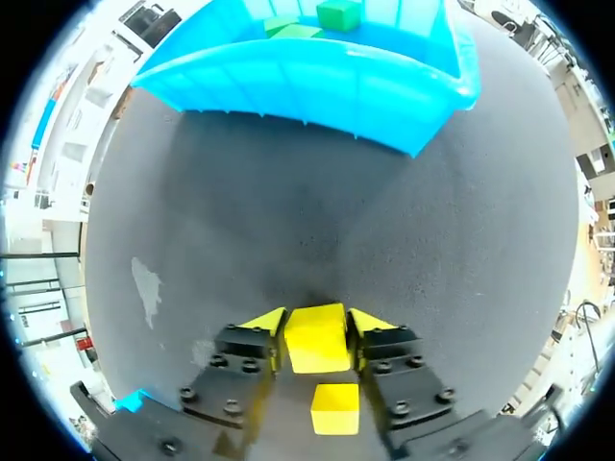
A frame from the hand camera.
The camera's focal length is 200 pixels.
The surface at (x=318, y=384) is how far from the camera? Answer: roughly 11.8 centimeters
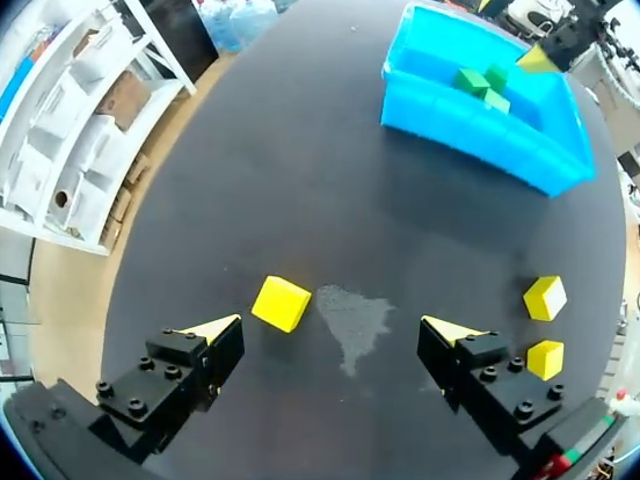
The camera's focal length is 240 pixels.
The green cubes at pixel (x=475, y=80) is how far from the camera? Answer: roughly 17.8 centimeters
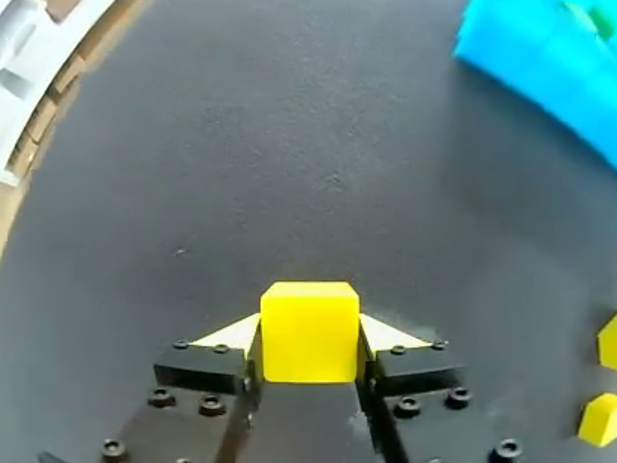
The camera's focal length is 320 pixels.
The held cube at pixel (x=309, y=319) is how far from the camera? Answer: roughly 10.4 centimeters
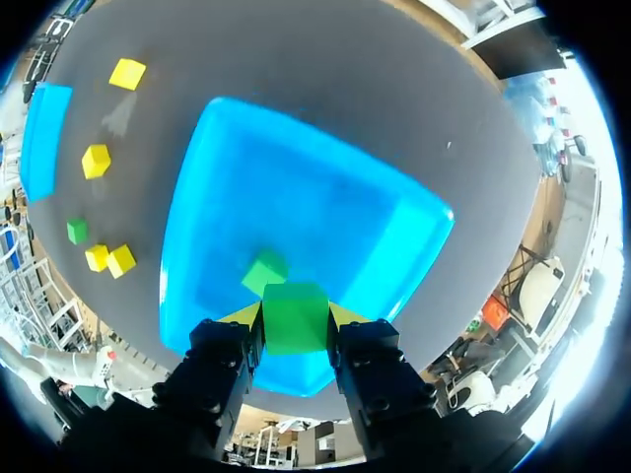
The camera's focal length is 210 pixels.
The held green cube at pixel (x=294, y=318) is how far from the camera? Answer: roughly 9.2 centimeters
